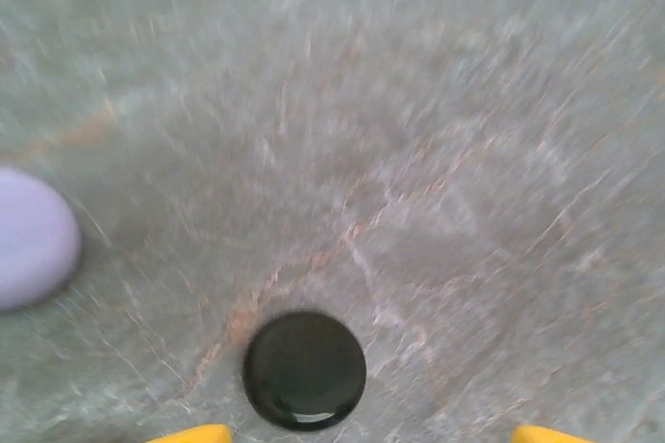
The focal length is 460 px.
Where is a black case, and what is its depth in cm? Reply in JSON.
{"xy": [305, 369], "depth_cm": 17.7}
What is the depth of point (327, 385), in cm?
17.8
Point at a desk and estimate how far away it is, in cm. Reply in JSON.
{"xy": [556, 196], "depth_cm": 27.4}
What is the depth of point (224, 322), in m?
0.188
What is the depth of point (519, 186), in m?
0.265
